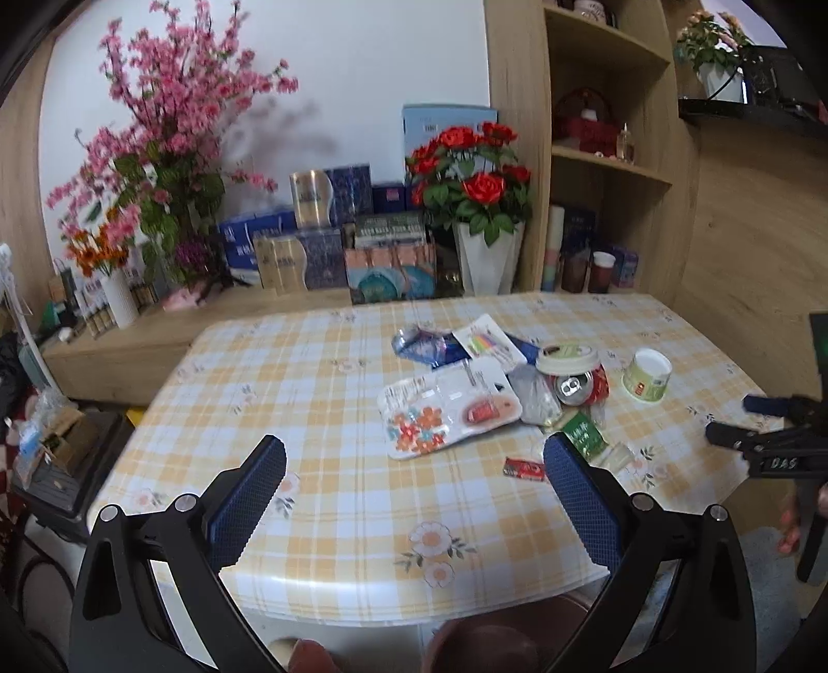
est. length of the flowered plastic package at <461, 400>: 163 millimeters
